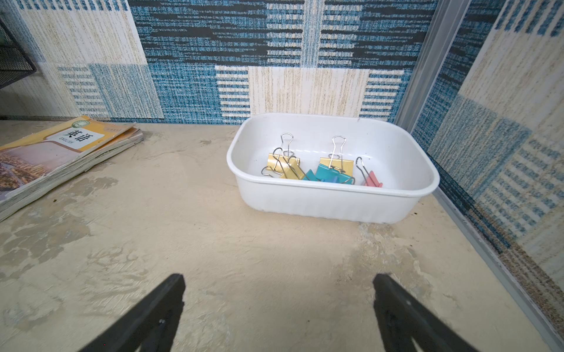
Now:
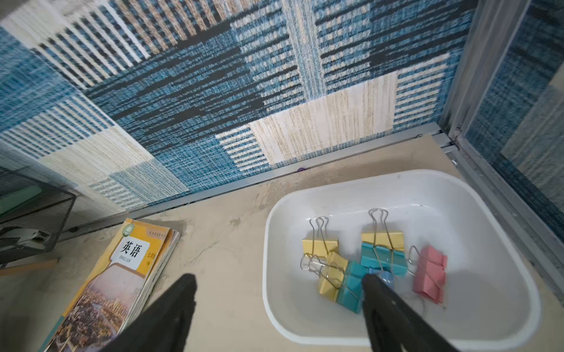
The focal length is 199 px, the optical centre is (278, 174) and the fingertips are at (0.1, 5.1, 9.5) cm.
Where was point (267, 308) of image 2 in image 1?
[228, 161]
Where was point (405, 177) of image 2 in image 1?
[363, 122]
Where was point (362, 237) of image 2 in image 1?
[320, 161]
